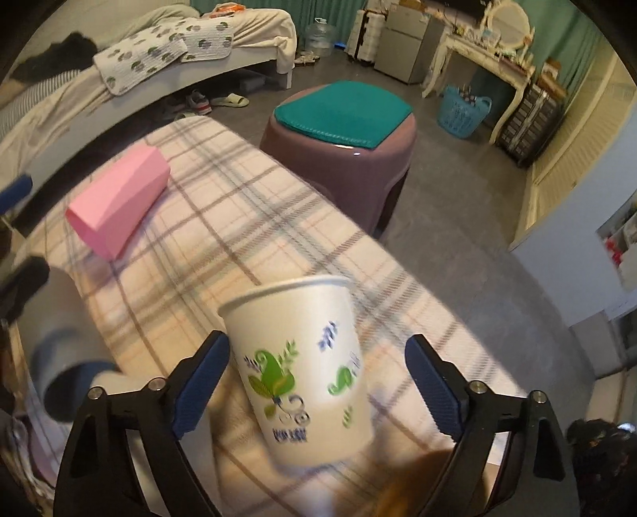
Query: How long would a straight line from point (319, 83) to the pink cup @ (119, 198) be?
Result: 1.840 m
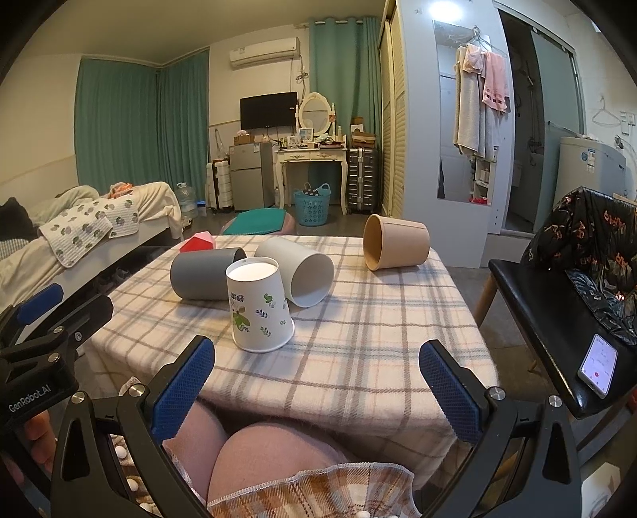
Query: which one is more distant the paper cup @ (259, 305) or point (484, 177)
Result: point (484, 177)
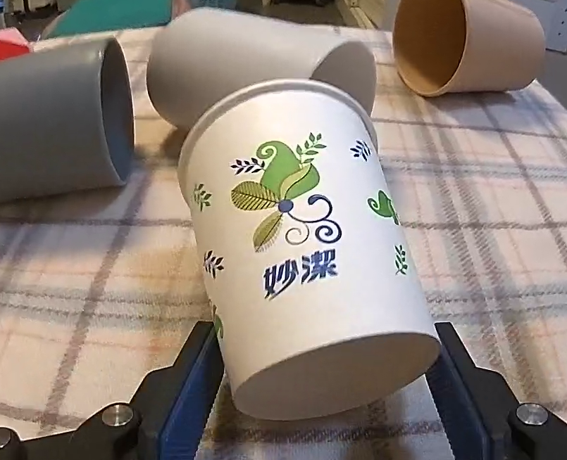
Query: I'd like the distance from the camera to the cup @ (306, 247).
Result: 0.095 m
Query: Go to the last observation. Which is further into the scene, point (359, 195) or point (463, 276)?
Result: point (463, 276)
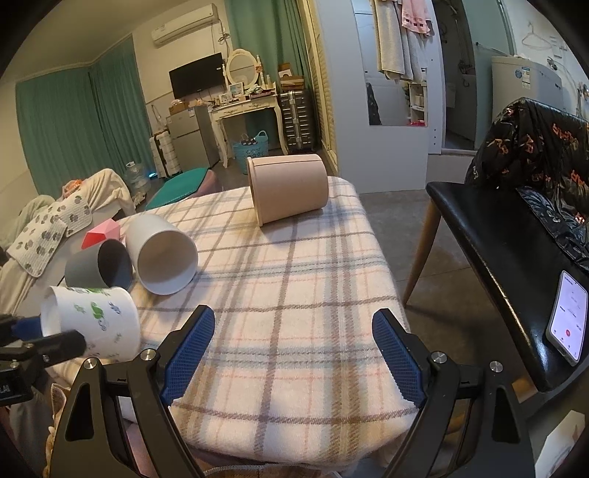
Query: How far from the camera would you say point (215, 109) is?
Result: 1.999 m
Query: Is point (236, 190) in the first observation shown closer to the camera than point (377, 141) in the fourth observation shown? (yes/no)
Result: yes
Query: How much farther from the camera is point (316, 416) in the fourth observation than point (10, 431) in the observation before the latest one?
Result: 0.041 m
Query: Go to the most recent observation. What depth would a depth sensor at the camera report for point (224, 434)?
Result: 0.104 m
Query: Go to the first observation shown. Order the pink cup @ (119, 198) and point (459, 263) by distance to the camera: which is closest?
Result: the pink cup @ (119, 198)
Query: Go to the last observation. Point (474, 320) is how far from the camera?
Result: 0.604 m
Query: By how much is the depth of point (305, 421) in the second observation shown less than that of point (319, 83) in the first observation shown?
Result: 1.251 m
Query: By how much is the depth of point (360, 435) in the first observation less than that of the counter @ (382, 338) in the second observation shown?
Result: 0.162 m
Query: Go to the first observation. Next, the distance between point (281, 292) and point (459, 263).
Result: 0.942 m
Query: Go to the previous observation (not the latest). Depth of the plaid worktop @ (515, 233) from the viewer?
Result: 0.183 m
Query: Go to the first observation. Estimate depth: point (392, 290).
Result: 0.172 m
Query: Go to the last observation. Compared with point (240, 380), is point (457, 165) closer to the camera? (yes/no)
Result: no
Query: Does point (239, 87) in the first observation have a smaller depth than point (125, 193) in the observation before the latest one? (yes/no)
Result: no
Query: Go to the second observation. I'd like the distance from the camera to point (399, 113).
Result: 1.449 m
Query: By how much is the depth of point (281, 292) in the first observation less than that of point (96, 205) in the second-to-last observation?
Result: 0.097 m
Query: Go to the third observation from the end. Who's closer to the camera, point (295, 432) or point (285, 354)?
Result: point (295, 432)
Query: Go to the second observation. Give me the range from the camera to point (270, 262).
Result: 0.249 m
